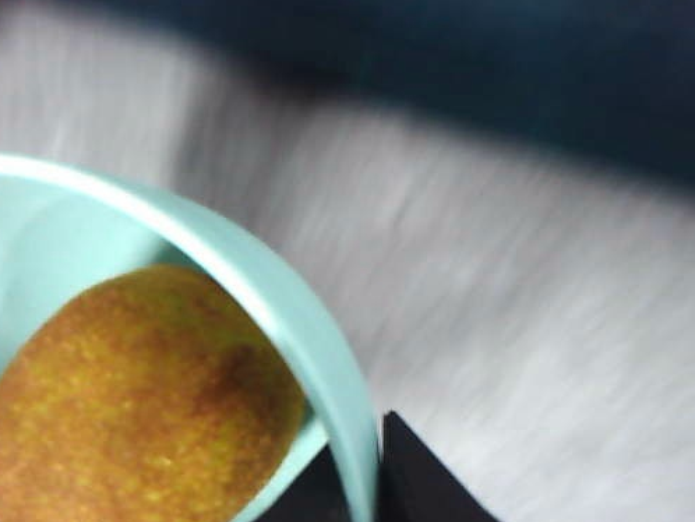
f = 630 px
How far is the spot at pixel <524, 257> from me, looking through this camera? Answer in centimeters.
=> I'd say 17.5 cm.
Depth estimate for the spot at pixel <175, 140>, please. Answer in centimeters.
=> About 19.3 cm from the camera.
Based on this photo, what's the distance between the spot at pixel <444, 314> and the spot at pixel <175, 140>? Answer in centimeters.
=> 9.6 cm
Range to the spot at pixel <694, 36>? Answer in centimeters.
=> That's 15.3 cm.
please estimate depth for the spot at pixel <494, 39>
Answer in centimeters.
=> Close to 16.3 cm.
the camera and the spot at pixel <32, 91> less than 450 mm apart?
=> Yes.
